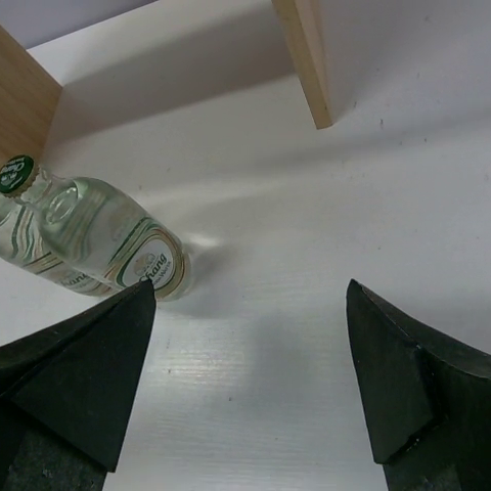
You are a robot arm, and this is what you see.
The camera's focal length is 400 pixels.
the bottle located at 5,225 left or right of hand:
left
depth reading for the bottle located at 5,225:
0.28 m
